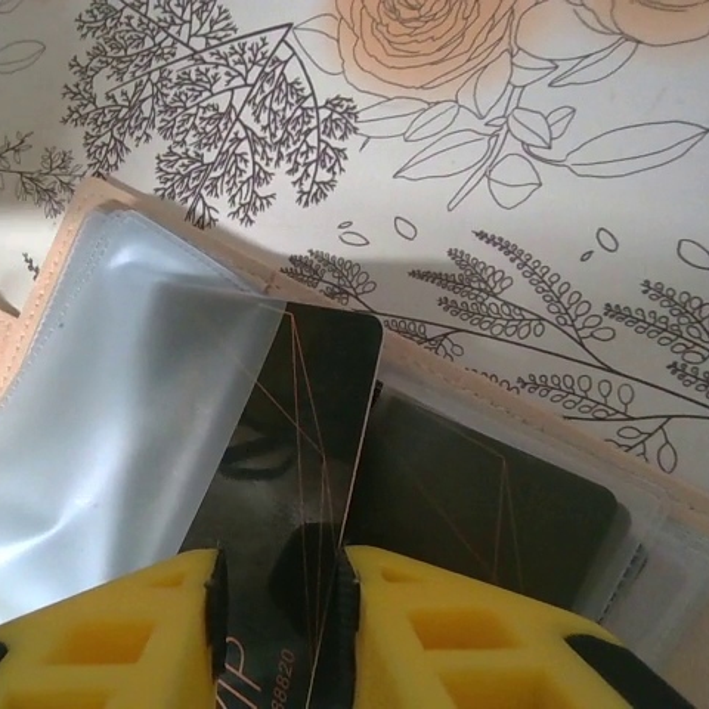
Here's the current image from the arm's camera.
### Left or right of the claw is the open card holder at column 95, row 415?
left

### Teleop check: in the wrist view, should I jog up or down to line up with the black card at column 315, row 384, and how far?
up 2.5 centimeters

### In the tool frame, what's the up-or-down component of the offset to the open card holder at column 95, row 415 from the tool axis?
up 0.2 centimeters

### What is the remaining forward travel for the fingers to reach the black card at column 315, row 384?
1.8 centimeters

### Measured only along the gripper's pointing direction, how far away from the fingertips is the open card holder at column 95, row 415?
4.7 centimeters

